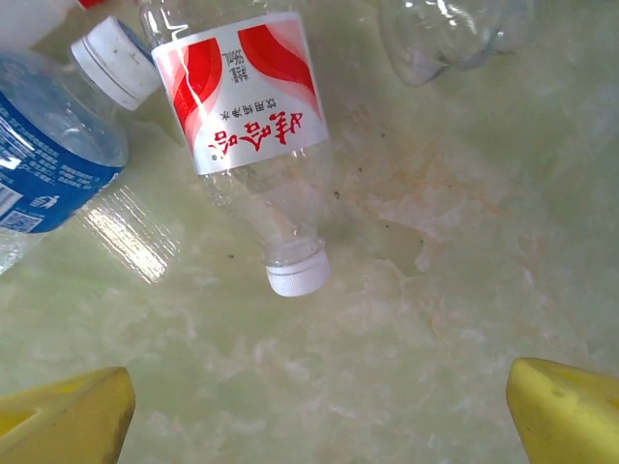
Say whether the spot at pixel 134,325 is located less than 100 millimetres from the camera that shot this.

No

Range to the spot at pixel 504,14? No need to be exact. Write numbers in words.

One hundred thirty-five millimetres

Check whether the spot at pixel 141,14 lies at a greater depth than the spot at pixel 385,157.

No

Please report the distance between the lens and the spot at pixel 335,269. No need to be exact. Write numbers in words.

Two hundred thirty-three millimetres

distance camera the spot at pixel 368,370
No need to be exact. Write numbers in words.

Two hundred sixty-one millimetres

Please verify whether the lens is less than 500 millimetres from the spot at pixel 432,370.

Yes

What is the direct line distance between the spot at pixel 335,269 and the spot at pixel 385,157? No need to be exact. Write numbers in words.

Seventy-three millimetres

